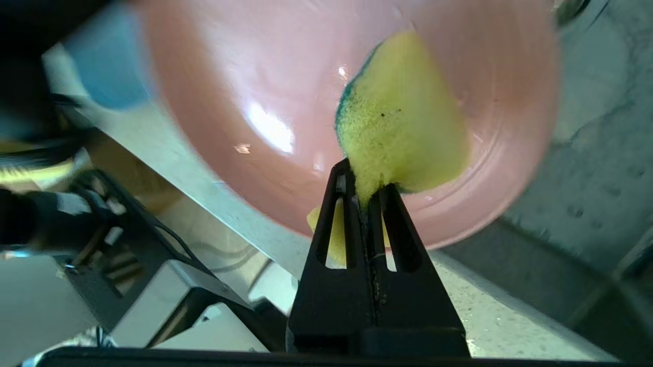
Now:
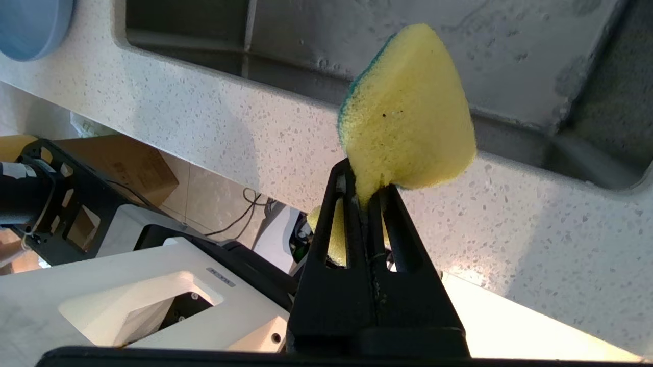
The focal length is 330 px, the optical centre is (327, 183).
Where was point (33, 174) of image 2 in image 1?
[89, 210]
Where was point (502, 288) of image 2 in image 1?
out of view
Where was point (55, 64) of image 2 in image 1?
[134, 111]
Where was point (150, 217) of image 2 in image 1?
[195, 277]
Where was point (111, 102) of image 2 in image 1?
[185, 166]
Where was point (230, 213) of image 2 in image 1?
hidden
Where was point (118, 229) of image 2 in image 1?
[161, 283]
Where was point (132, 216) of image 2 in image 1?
[178, 274]
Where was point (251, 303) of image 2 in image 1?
out of view
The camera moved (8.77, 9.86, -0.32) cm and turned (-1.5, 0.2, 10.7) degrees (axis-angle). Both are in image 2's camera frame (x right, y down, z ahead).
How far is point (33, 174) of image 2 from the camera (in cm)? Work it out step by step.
Same point in image 1: (89, 210)
Lens distortion: small
Without the rotation = (89, 210) rotated by (1.5, -0.2, -10.7) degrees = (96, 245)
Parallax in y = 245 − 174 = 71 px
Pixels from centre = 245 − 183 = 62 px
Depth = (focal length × move down − pixels from centre × move ahead) ÷ parallax = (330 × 9.86 − 62 × (-0.32)) ÷ 71 = (3253.8 − (-19.84)) ÷ 71 = 3273.64 ÷ 71 = 46.1 cm
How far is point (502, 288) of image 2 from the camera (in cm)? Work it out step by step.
Same point in image 1: out of view, so can't triangulate
Depth ≈ 25.1 cm
